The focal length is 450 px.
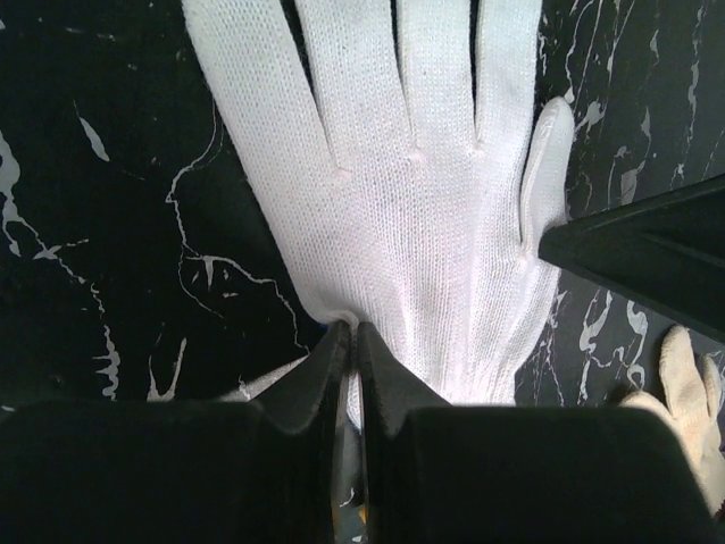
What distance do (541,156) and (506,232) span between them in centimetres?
3.1

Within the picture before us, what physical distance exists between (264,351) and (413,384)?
6.4 centimetres

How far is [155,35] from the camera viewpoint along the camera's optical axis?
0.103m

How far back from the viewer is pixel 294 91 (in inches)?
4.59

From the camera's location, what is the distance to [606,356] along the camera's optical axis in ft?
0.814

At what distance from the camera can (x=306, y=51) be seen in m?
0.119

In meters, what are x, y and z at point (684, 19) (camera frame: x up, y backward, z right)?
(0.114, -0.203, 0.146)

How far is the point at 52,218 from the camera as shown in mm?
102

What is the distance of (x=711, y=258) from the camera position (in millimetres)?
154

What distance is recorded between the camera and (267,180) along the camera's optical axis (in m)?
0.122

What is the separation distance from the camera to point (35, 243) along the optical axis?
0.101 metres

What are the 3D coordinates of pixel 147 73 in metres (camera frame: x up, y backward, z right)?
(0.047, -0.104, -0.051)

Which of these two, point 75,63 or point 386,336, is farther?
point 386,336

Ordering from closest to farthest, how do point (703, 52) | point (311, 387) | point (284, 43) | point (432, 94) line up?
point (311, 387) → point (284, 43) → point (432, 94) → point (703, 52)

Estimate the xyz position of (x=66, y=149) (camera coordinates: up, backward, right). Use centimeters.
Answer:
(2.8, -10.0, -6.8)

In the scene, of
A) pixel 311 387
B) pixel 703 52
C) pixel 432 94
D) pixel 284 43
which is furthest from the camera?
pixel 703 52

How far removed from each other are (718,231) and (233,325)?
0.165 meters

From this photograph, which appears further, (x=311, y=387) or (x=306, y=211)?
(x=306, y=211)

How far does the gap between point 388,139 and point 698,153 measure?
20.4cm

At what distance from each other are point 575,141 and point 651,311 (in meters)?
0.133

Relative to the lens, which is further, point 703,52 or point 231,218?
point 703,52

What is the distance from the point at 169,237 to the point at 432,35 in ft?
0.315

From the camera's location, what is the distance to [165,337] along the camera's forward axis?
122 millimetres
